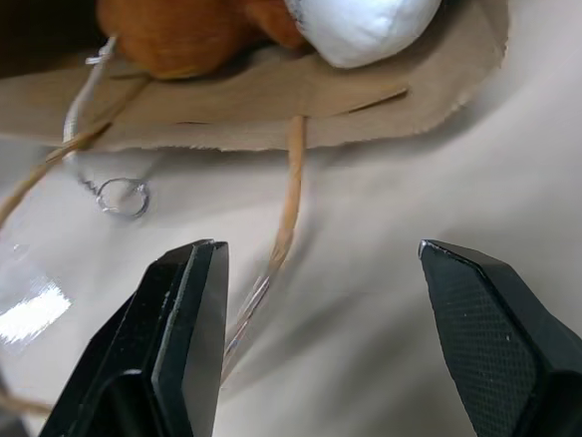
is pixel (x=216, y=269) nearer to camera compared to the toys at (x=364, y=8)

yes

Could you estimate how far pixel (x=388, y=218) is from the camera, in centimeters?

13.3 centimeters

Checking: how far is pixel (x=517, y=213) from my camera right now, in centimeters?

12.3 centimeters

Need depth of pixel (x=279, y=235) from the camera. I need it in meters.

0.138 meters

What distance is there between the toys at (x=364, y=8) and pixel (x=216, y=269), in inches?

3.6 inches

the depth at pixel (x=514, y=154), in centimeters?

13.2 centimeters

